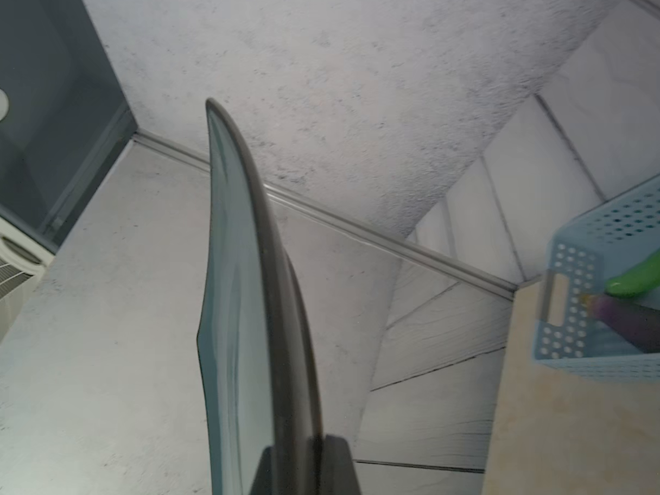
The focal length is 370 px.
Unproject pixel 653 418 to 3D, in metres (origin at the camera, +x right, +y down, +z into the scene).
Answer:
(0.355, 0.176, 0.456)

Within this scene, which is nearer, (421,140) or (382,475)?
(421,140)

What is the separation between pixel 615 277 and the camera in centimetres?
54.4

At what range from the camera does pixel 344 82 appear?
21.13 inches

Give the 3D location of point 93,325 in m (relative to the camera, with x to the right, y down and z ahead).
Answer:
(-0.446, 0.136, 0.634)

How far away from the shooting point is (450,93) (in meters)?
0.510

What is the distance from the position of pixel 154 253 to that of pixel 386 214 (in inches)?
19.01

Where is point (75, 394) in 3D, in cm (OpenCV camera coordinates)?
(-45.0, 24.1, 59.5)

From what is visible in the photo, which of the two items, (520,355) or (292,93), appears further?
(520,355)

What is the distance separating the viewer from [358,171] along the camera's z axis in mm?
695

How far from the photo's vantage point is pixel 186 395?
0.642 meters

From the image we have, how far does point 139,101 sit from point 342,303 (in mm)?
575

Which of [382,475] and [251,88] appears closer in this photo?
[251,88]

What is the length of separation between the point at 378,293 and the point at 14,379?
2.281 feet

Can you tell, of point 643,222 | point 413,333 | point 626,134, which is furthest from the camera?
point 413,333

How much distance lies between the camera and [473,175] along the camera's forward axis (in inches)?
24.41

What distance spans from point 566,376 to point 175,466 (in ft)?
2.092

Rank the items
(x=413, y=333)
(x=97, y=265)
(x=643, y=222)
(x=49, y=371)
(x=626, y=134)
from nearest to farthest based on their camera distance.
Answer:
(x=626, y=134) → (x=643, y=222) → (x=49, y=371) → (x=97, y=265) → (x=413, y=333)

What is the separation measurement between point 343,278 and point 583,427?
1.413 feet

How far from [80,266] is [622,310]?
86.1 centimetres

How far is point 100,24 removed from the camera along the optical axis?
562mm

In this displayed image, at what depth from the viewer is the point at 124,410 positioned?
1.994ft

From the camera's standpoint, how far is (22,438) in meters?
0.556
